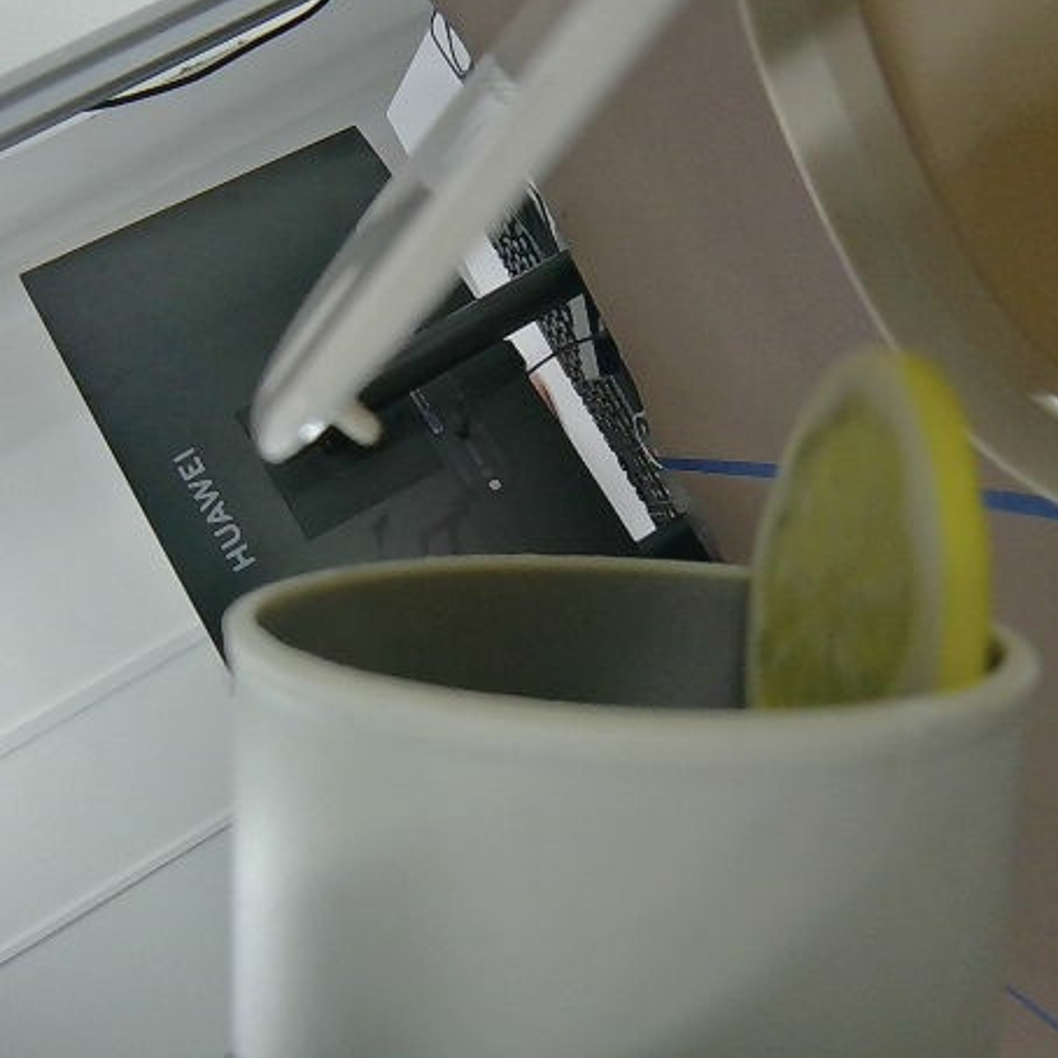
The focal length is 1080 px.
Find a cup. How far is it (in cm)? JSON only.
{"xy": [527, 842], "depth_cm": 9.4}
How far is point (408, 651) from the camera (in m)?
0.168
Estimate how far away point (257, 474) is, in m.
0.834
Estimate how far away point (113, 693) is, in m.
2.530
